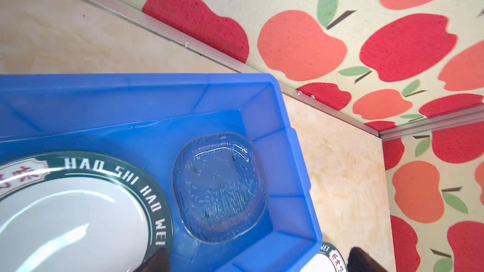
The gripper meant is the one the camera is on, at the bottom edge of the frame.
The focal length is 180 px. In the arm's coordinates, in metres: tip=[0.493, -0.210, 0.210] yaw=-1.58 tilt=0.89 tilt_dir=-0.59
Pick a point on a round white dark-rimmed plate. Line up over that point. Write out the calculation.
Round white dark-rimmed plate: at (86, 219)
Going straight down, the gripper lands at: (178, 223)
Error right in the picture ≈ -0.091 m
Error up in the picture ≈ 0.010 m
Picture right, in the arm's axes = (cos(yaw), sin(yaw)) = (cos(-1.58), sin(-1.58)) = (-0.009, -1.000)
Picture up, in the arm's axes = (-sin(yaw), cos(yaw)) = (1.000, -0.009)
Move = error right × picture right + error up × picture up = -0.091 × (-0.009, -1.000) + 0.010 × (1.000, -0.009) = (0.011, 0.091) m
Target = tip + move = (0.493, -0.210) + (0.011, 0.091) = (0.504, -0.119) m
Length of the move = √(0.011² + 0.091²) = 0.092 m
Lined up already (within 0.02 m)? 0.092 ≥ 0.02, so no
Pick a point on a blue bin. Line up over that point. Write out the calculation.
Blue bin: at (130, 117)
Going straight down, the gripper lands at: (178, 223)
Error right in the picture ≈ -0.068 m
Error up in the picture ≈ 0.115 m
Picture right, in the arm's axes = (cos(yaw), sin(yaw)) = (cos(-1.58), sin(-1.58)) = (-0.009, -1.000)
Picture up, in the arm's axes = (-sin(yaw), cos(yaw)) = (1.000, -0.009)
Move = error right × picture right + error up × picture up = -0.068 × (-0.009, -1.000) + 0.115 × (1.000, -0.009) = (0.116, 0.067) m
Target = tip + move = (0.493, -0.210) + (0.116, 0.067) = (0.609, -0.143) m
Length of the move = √(0.116² + 0.067²) = 0.134 m
Lined up already (within 0.02 m)? 0.134 ≥ 0.02, so no
